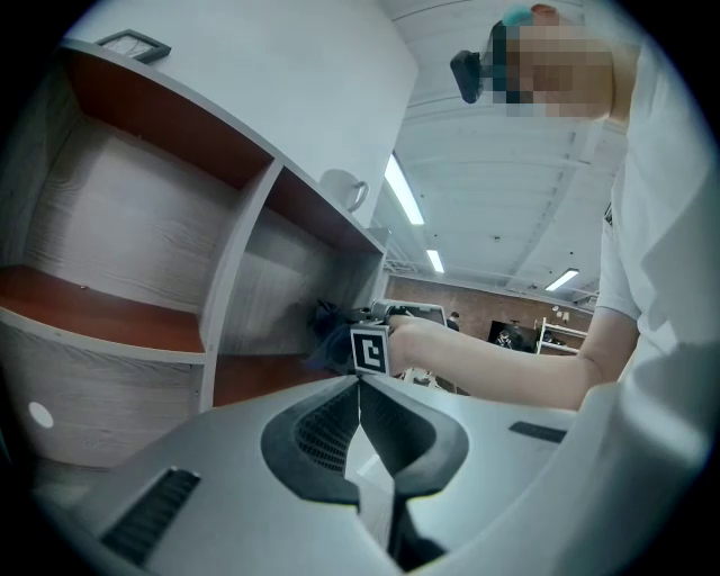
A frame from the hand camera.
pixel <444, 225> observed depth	283.2 centimetres.
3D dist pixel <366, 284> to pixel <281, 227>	20.3 centimetres.
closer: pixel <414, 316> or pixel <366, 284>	Pixel <414, 316>.
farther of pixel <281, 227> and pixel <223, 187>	Pixel <281, 227>.
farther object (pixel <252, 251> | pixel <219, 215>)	Pixel <252, 251>.
